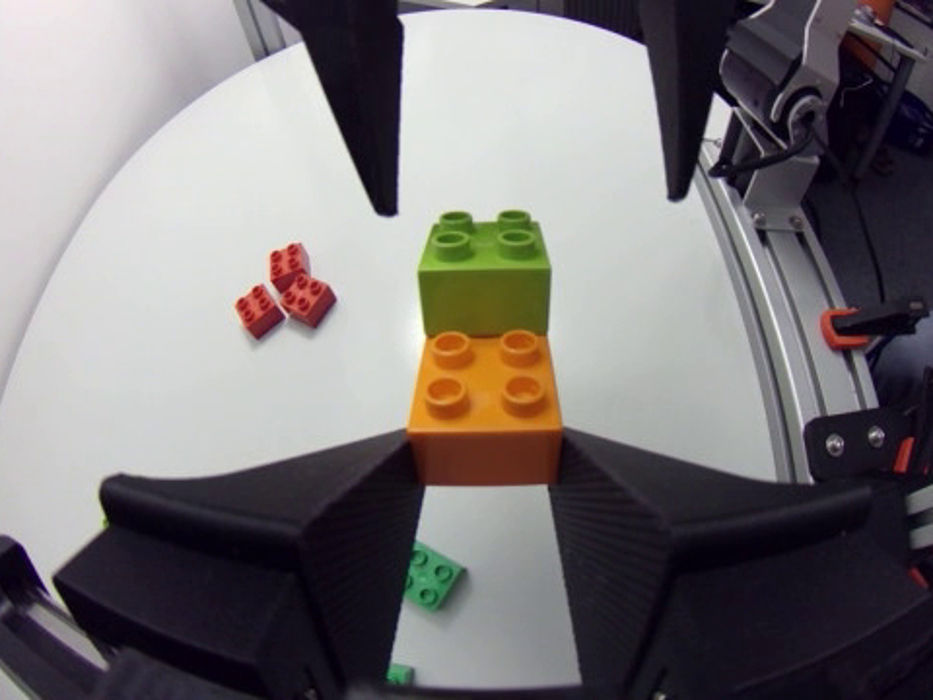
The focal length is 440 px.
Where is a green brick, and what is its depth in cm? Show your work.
Position in the image: (486, 275)
Endpoints: (418, 274), (551, 274)
Apparent span = 551 - 418 = 133 px
Real span ≈ 3.1 cm
Distance = focal length * real span / apparent span = 440 * 3.1 / 133 = 10.3 cm
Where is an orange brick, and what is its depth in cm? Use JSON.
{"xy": [486, 407], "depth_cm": 9.2}
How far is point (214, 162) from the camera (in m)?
0.490
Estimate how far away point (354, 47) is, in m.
0.091
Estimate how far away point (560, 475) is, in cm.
8.6
